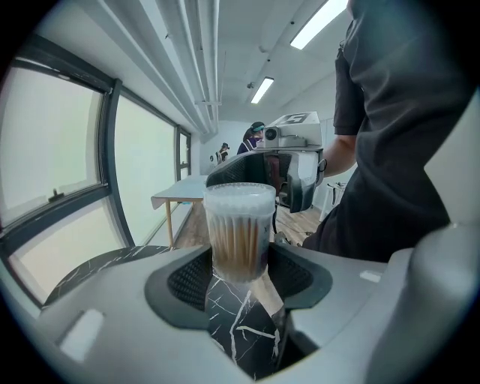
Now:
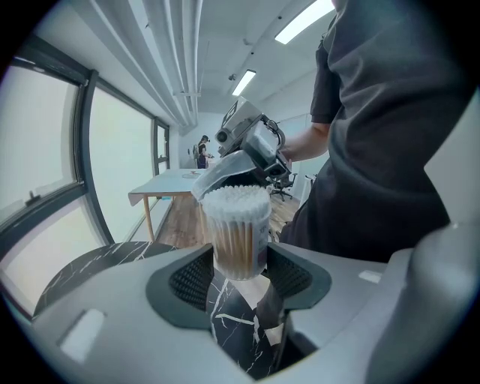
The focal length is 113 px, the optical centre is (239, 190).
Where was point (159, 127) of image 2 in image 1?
[181, 135]
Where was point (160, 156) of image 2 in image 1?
[182, 162]
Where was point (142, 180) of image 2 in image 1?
[164, 185]
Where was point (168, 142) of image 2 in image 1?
[190, 149]
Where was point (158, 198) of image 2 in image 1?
[179, 203]
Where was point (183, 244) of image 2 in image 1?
hidden
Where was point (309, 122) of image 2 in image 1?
[329, 128]
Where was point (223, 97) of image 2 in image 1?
[242, 106]
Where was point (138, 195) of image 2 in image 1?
[160, 199]
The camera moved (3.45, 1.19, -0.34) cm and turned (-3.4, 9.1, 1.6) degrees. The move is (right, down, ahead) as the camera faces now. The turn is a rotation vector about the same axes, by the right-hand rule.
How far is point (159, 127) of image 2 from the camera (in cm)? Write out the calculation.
In image 1: (181, 135)
Lens distortion: too large to triangulate
Depth by eye ≈ 206.4 cm
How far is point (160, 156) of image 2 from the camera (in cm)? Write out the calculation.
In image 1: (182, 162)
Lens distortion: too large to triangulate
Depth by eye ≈ 228.8 cm
